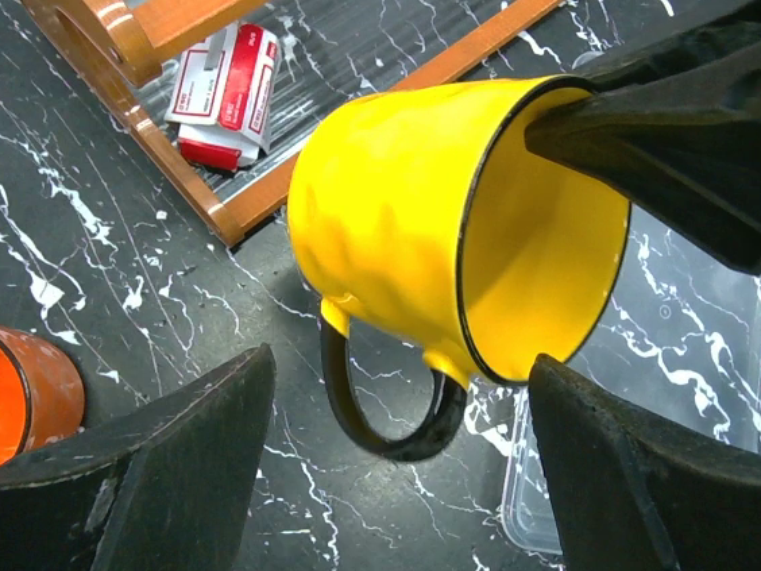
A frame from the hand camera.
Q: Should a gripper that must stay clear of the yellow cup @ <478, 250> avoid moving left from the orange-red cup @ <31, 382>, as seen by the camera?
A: No
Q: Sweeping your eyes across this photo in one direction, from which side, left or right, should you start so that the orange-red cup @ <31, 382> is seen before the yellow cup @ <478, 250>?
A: Left
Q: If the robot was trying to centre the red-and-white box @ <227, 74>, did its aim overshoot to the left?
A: No
